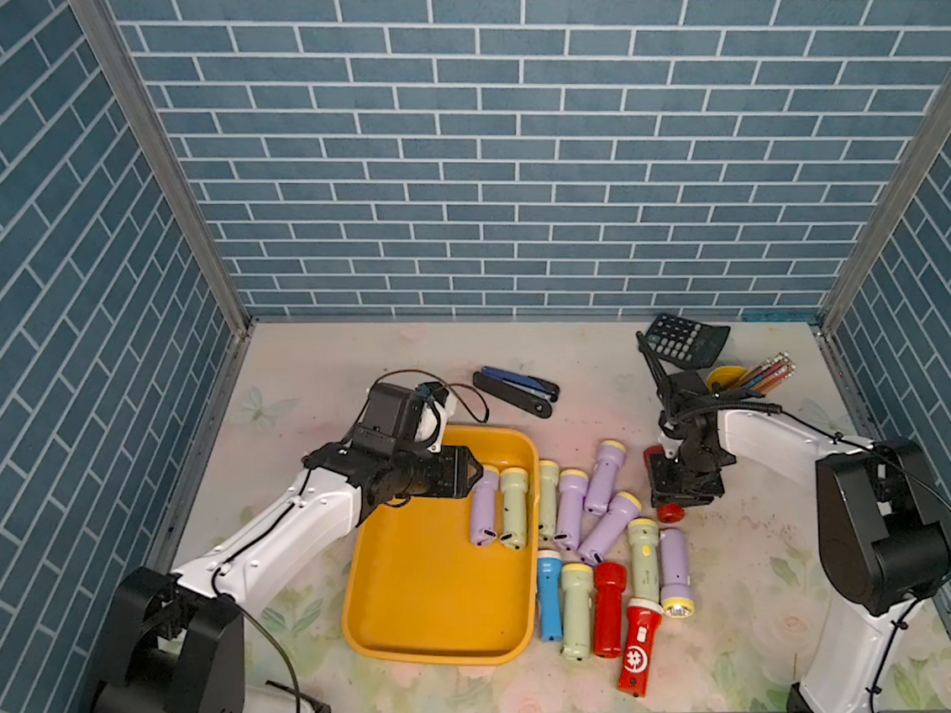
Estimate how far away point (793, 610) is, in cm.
87.7
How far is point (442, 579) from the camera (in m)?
0.88
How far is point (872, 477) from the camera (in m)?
0.57
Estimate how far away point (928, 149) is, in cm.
97.9
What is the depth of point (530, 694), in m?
0.81
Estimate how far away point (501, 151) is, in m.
1.00
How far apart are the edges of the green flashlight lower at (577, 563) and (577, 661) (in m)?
0.12
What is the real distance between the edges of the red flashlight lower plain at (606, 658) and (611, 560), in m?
0.13
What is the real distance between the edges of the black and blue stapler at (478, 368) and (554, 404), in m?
0.15
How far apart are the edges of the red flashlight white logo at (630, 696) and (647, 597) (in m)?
0.12
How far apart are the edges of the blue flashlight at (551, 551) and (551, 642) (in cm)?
12.1
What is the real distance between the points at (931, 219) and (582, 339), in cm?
60.9
